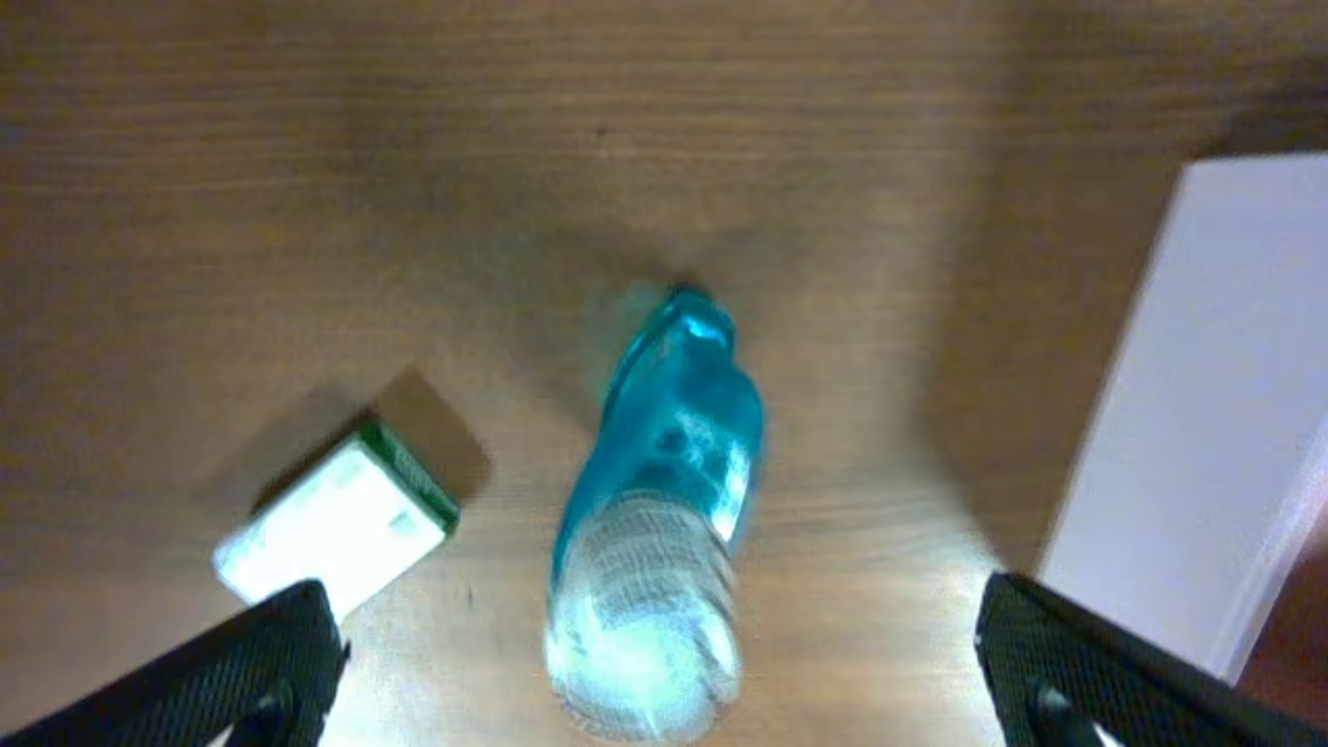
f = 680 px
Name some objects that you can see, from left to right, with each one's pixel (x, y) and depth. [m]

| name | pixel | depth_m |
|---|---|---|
| small white green box | [368, 511] | 0.264 |
| white box | [1200, 478] | 0.223 |

